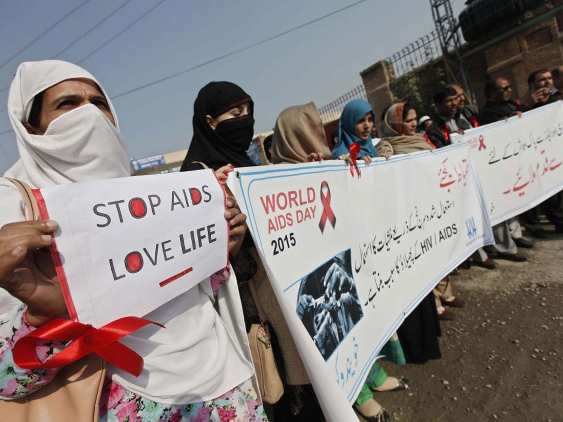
> Between point (234, 361) and the sandal near (399, 388), which is further from where the shot was taken?
The sandal near (399, 388)
> Tell me if the tan leather handbag near (264, 356) is beyond 600 millimeters from the camera. Yes or no?
Yes
> depth from camera for point (41, 302)
About 639 millimeters
> What distance separates point (256, 300) from the camera?
About 1080 millimeters
> Distance of point (336, 322) from camera < 2000 millimeters? Yes or no?
Yes
> Estimate how far the sandal near (399, 388) lies from the tan leather handbag near (264, 356) in the physical scene.
About 934 millimeters
